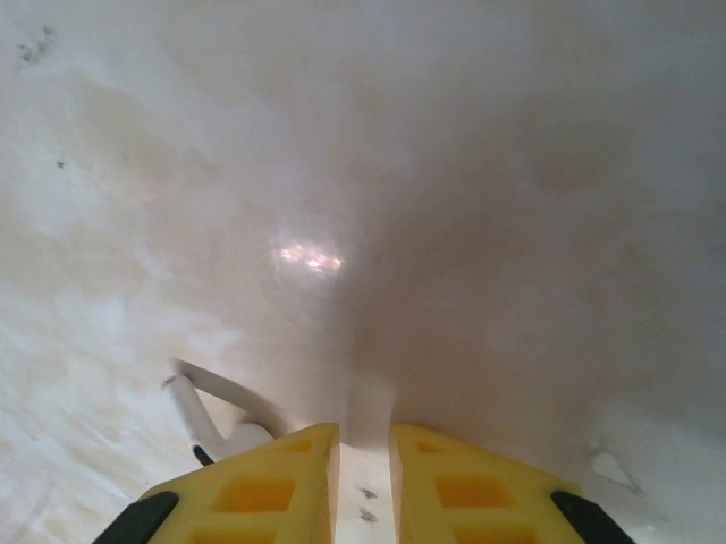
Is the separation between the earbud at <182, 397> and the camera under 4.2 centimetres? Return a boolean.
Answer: False
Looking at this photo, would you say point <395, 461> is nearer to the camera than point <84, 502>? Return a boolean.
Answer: True
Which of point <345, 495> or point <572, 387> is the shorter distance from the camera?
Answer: Point <572, 387>
